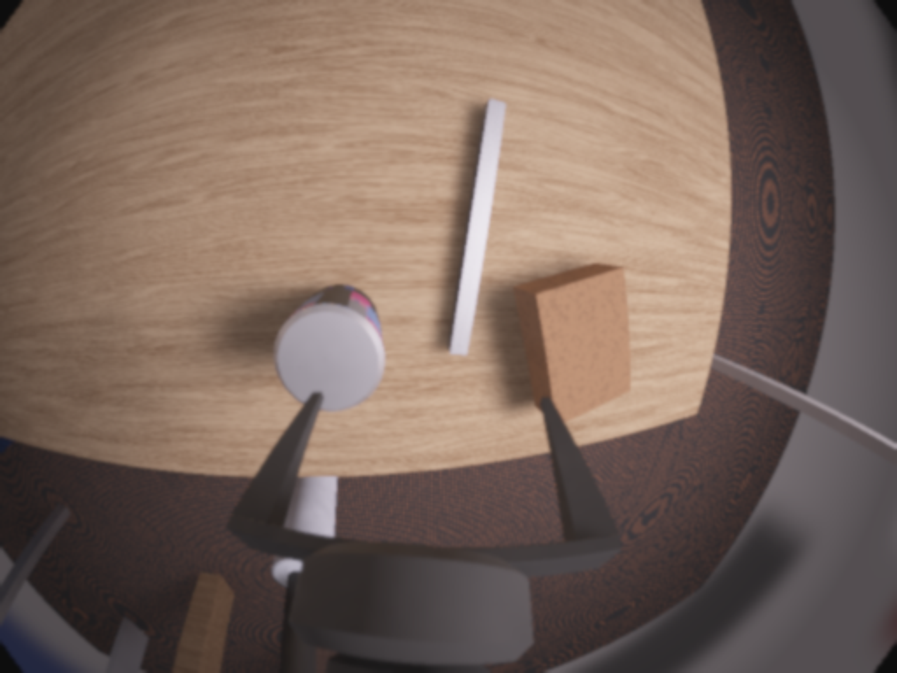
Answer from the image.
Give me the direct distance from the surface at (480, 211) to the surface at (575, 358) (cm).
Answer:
17
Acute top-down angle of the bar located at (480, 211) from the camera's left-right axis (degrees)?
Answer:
81
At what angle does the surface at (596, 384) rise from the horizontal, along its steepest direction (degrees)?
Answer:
0
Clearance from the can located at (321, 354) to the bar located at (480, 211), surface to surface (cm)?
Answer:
7
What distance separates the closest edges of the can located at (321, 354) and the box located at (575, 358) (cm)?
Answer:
14
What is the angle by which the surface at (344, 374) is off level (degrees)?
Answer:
0
